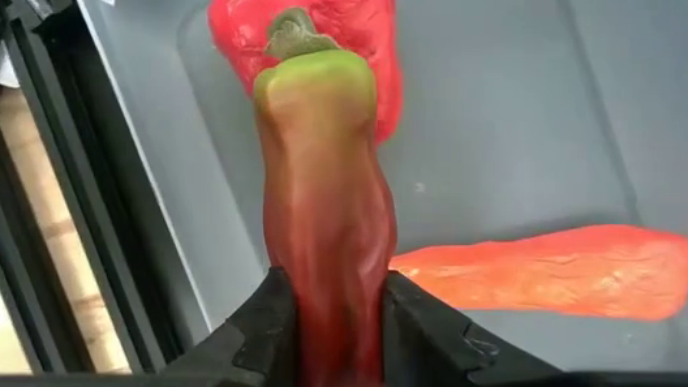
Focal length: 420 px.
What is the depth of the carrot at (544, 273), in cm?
17.6
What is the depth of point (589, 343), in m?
0.197
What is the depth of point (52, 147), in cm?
21.1
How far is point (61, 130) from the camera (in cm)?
21.1
